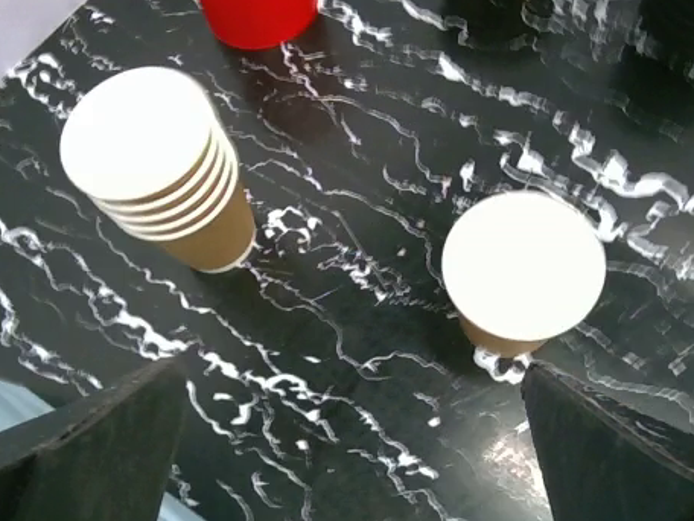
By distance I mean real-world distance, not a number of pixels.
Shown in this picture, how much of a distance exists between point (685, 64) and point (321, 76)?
291mm

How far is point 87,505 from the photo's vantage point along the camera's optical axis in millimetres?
96

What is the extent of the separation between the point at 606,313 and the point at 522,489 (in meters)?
0.135

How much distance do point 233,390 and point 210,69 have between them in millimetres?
292

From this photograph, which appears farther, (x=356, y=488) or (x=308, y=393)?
(x=308, y=393)

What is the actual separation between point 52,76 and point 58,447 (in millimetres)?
567

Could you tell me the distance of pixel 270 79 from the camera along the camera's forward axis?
52.8 cm

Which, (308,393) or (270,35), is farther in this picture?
(270,35)

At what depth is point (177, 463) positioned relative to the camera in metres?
0.404

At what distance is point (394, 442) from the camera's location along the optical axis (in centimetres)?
39.0

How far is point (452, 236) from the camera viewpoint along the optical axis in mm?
343

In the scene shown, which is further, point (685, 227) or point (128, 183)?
point (685, 227)

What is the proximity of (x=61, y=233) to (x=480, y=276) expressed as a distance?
0.351 m

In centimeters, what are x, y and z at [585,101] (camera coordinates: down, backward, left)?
(-12.6, -47.5, -19.0)

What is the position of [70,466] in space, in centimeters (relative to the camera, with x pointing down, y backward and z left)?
(3.2, -9.1, 4.3)

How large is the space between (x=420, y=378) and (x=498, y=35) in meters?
0.303

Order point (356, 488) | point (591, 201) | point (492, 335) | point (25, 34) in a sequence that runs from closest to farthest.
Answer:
point (492, 335) < point (356, 488) < point (591, 201) < point (25, 34)

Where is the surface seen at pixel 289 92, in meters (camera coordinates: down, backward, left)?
(-0.143, -0.519, 0.048)

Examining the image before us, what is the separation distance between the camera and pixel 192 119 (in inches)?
13.49

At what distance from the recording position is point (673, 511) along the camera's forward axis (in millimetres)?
77

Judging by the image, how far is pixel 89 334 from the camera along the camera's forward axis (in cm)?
45.4

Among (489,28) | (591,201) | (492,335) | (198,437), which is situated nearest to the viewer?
(492,335)

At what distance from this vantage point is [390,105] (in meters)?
0.499
